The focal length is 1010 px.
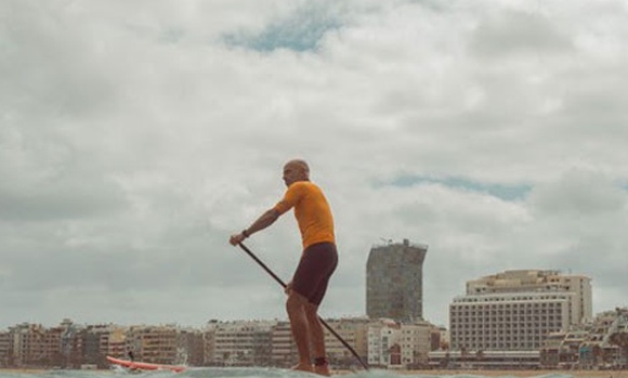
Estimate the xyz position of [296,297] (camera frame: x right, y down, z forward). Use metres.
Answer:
(-0.19, 1.16, 10.78)

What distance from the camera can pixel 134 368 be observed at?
53.1ft

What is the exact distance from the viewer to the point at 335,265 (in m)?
11.2

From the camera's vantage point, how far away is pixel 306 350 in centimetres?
1077

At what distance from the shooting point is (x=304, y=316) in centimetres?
1079

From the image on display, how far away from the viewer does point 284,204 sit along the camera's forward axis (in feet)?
36.6

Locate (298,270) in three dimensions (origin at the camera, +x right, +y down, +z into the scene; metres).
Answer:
(-0.17, 0.88, 10.89)

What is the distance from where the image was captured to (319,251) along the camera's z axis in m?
11.1

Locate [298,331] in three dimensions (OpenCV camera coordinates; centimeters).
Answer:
(-17, 153, 1075)

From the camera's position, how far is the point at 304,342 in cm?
1078

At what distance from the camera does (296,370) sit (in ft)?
33.9

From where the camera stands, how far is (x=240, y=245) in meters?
11.7
